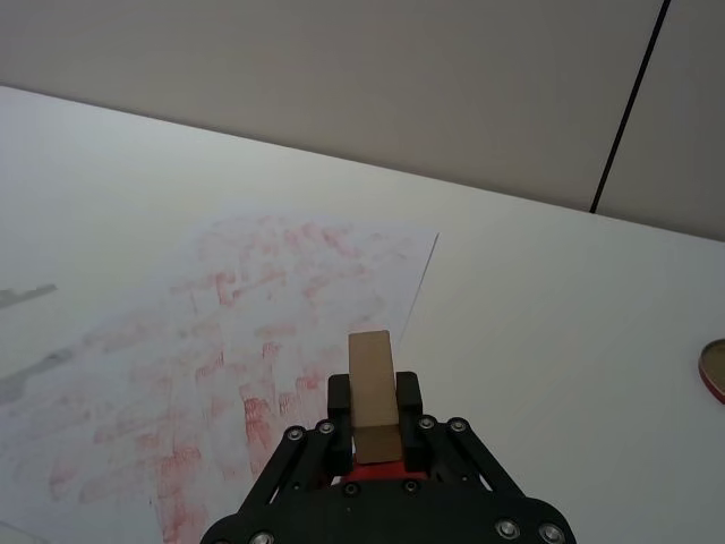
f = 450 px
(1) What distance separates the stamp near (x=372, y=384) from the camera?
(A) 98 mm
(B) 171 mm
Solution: B
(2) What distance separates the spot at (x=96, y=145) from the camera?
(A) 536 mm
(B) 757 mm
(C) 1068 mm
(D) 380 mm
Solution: A
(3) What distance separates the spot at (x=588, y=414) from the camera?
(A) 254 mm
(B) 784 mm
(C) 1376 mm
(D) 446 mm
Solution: A
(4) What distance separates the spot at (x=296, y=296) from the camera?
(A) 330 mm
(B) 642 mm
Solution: A
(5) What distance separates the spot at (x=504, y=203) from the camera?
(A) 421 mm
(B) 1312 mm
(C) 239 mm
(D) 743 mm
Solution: A
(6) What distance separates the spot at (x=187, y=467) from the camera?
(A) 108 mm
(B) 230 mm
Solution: B
